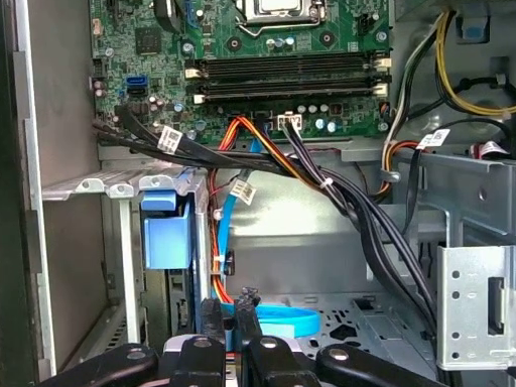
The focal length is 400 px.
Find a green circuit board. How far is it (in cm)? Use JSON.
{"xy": [133, 47], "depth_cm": 33.4}
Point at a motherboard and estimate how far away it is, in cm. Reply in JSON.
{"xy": [229, 15], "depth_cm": 32.8}
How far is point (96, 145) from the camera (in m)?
0.344
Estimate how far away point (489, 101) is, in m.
0.326
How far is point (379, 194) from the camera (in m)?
0.306
